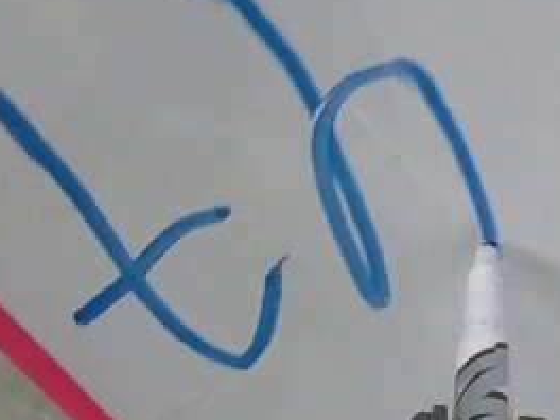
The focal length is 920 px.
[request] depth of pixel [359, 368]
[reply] Pixel [359, 368] sits 7.9 in from the camera.
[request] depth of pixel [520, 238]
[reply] Pixel [520, 238] sits 7.4 in from the camera.
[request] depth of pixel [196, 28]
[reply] Pixel [196, 28] sits 6.1 in from the camera.
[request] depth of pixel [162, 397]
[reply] Pixel [162, 397] sits 7.8 in from the camera.
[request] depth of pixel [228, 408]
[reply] Pixel [228, 408] sits 8.0 in from the camera.
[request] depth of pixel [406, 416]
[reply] Pixel [406, 416] sits 8.4 in from the camera.
